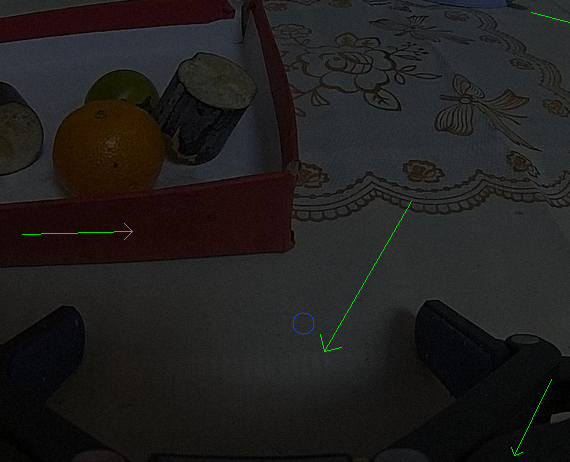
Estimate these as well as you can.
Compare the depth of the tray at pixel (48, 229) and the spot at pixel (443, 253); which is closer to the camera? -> The tray at pixel (48, 229)
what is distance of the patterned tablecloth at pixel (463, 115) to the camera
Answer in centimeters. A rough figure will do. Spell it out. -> Twenty-six centimetres
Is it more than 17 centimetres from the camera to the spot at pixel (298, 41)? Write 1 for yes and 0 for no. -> 1
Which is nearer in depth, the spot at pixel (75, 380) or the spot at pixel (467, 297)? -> The spot at pixel (75, 380)
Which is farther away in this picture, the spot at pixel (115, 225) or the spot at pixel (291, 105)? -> The spot at pixel (291, 105)
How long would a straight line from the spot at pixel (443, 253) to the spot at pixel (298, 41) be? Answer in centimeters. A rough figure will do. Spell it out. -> Twenty centimetres
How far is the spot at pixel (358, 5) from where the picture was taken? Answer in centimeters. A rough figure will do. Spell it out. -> Thirty-nine centimetres
